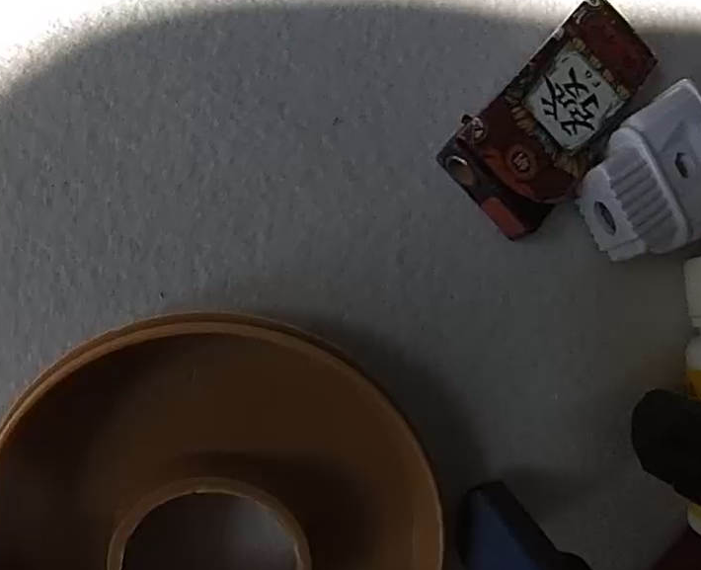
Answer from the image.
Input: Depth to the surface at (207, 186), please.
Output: That's 110 millimeters.
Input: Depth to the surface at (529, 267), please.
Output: That's 125 millimeters.
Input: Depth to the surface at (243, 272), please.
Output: That's 110 millimeters.
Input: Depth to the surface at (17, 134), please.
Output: That's 102 millimeters.
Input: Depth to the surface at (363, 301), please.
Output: That's 115 millimeters.
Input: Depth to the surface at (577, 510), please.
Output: That's 123 millimeters.
